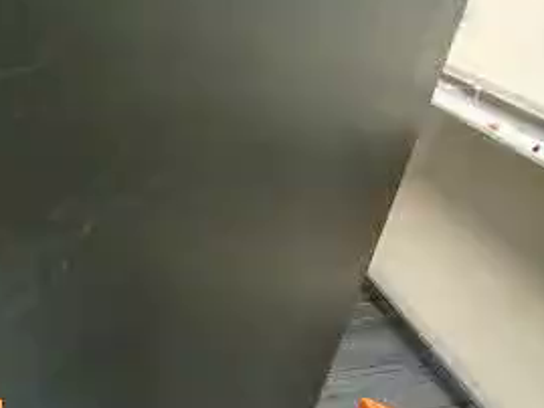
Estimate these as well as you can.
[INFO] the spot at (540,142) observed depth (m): 1.07
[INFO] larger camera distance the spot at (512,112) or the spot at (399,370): spot at (399,370)
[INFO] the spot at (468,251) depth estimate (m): 1.41
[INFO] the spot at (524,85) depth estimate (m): 1.14
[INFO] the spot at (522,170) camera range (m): 1.29
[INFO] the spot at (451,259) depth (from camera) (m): 1.46
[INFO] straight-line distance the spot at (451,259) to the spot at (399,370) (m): 0.34
